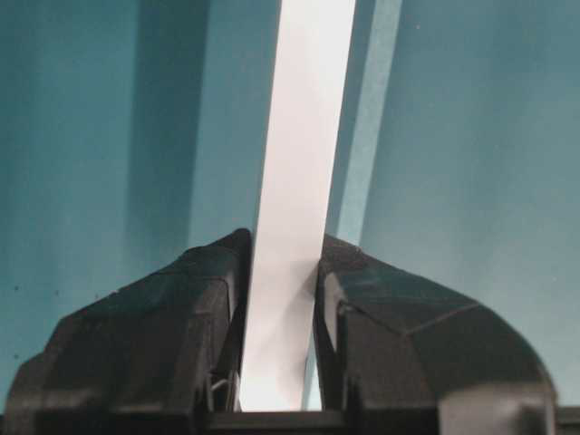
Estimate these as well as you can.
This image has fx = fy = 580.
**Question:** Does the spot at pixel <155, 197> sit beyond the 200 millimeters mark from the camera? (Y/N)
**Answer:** Y

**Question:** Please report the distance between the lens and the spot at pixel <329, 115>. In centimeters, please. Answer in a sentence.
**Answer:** In camera coordinates, the spot at pixel <329, 115> has a depth of 11.8 centimeters.

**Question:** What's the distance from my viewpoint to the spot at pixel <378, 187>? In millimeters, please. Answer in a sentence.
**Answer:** The distance from the camera to the spot at pixel <378, 187> is 288 millimeters.

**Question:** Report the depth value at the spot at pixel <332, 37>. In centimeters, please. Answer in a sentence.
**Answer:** The range from the camera to the spot at pixel <332, 37> is 11.4 centimeters.

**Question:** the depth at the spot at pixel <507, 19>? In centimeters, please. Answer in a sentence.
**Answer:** The spot at pixel <507, 19> sits 26.9 centimeters from the camera.

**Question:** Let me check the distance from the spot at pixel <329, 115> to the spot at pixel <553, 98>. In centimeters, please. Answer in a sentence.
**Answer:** The actual distance between the spot at pixel <329, 115> and the spot at pixel <553, 98> is close to 20.5 centimeters.

